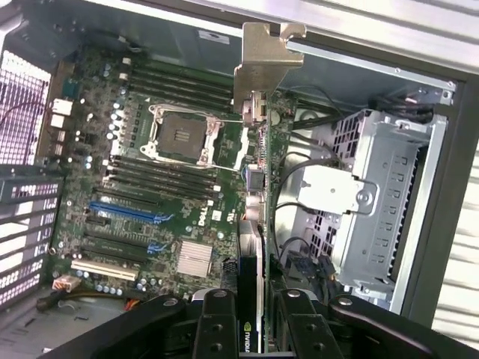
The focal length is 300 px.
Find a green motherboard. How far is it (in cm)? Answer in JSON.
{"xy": [173, 188], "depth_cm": 39.8}
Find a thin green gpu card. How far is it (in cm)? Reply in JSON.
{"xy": [254, 225], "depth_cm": 15.4}
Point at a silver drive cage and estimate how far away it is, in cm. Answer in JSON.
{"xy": [382, 203], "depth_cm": 32.8}
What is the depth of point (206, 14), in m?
0.247
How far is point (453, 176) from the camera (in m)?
0.261
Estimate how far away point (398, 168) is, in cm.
32.7
